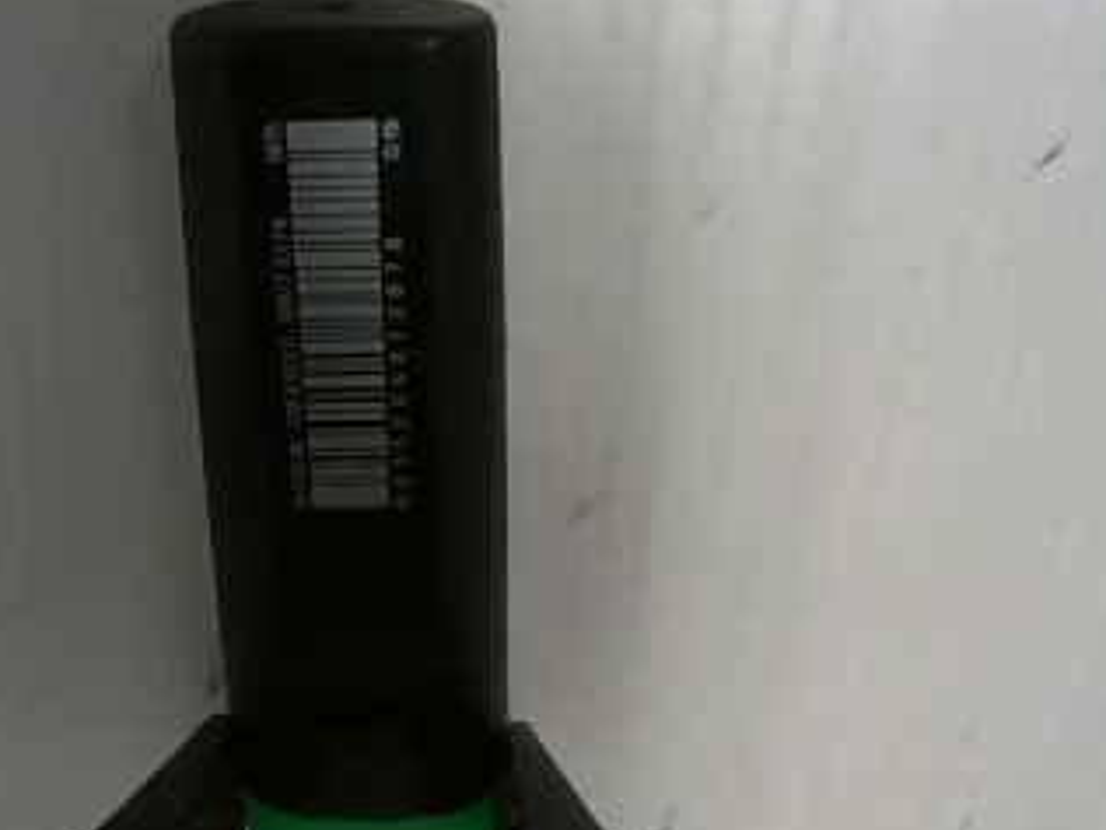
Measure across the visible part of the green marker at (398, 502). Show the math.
Real size ≈ 2.5 cm
Endpoints: (211, 508), (501, 499)
Size in pixels = √((501 − 211)² + (508 − 499)²) = 290 px
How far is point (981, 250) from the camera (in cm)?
12.2
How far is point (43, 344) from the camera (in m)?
0.121
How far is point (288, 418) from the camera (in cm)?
10.9
